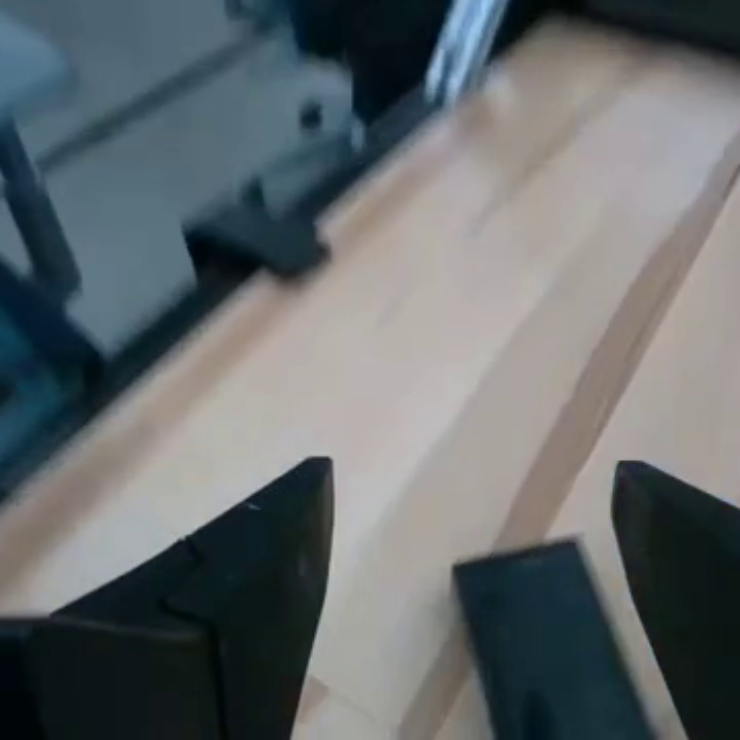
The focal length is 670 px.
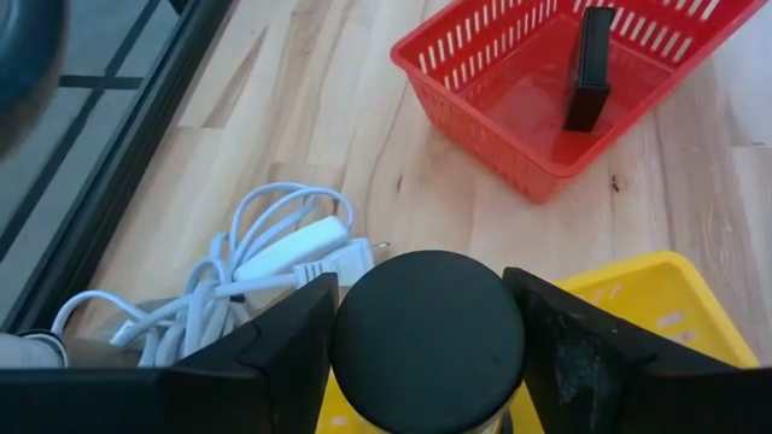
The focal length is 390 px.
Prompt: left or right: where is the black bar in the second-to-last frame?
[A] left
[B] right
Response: B

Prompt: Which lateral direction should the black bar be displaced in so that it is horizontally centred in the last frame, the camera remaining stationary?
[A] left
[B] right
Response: A

